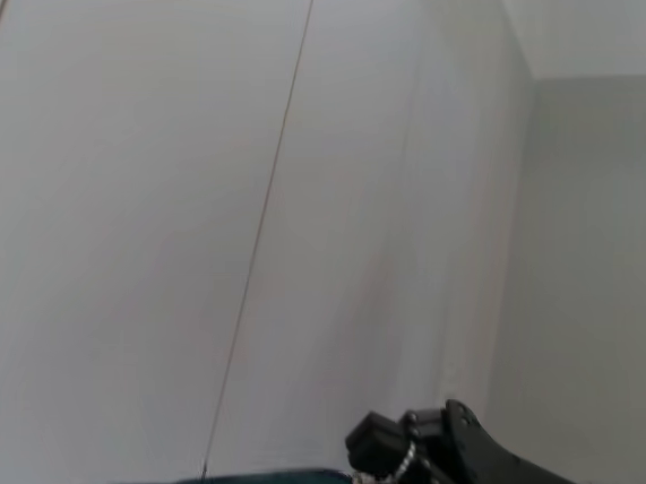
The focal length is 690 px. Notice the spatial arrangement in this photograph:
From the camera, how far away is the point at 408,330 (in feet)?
4.097

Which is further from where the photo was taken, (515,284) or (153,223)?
(515,284)

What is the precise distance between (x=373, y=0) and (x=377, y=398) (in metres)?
0.631

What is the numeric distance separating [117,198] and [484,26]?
3.718 feet

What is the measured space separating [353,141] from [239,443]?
45.3 centimetres

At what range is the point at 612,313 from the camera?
167.0cm

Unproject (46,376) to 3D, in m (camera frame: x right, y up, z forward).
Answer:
(-0.224, -0.109, 0.561)

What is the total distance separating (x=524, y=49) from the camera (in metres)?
1.810

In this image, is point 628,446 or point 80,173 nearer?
point 80,173

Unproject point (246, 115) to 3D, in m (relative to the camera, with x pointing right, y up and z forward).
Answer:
(-0.086, 0.142, 0.772)

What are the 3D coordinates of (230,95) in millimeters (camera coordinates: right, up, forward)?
(-100, 159, 744)

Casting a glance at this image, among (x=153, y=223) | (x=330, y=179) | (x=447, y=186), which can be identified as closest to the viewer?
(x=153, y=223)

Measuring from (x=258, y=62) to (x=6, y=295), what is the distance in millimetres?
396

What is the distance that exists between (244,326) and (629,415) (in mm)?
1151

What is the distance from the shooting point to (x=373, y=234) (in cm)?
108.9

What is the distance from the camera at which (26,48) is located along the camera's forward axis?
52.3cm

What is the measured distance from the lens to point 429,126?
1264mm

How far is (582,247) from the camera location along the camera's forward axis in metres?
1.755

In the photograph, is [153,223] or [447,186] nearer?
[153,223]

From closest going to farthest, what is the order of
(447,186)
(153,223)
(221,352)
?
(153,223) < (221,352) < (447,186)

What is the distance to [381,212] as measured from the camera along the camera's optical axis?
3.638 ft

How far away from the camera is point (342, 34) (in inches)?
37.57

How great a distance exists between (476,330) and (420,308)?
39.2 centimetres
